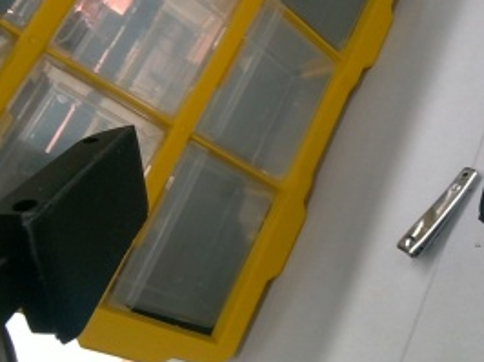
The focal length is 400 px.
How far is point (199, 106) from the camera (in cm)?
26.4
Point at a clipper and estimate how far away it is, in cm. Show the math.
Pixel: (437, 211)
Opposite edges: (406, 251), (473, 170)
Span in the image = √((473 − 406)² + (251 − 170)²) = 105 px
True span ≈ 5.6 cm
Distance = focal length × true span ÷ span in the image = 400 × 5.6 ÷ 105 = 21.3 cm
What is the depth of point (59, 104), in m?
0.225
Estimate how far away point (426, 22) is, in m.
0.309
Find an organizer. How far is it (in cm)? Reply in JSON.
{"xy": [175, 144], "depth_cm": 25.7}
